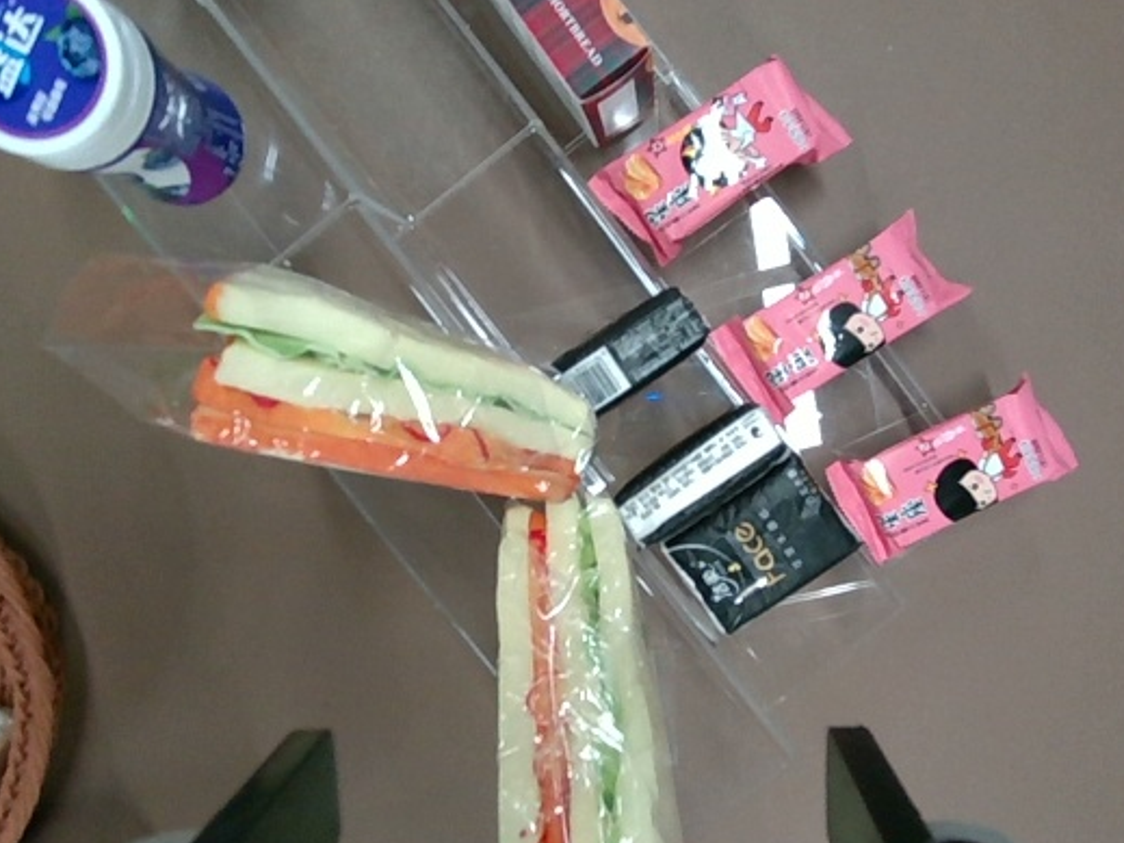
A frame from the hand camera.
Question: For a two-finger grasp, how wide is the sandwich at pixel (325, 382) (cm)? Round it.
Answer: My estimate is 5 cm.

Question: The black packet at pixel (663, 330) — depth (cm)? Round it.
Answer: Maybe 34 cm.

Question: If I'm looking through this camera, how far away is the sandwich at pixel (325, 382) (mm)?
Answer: It's roughly 248 mm from the lens.

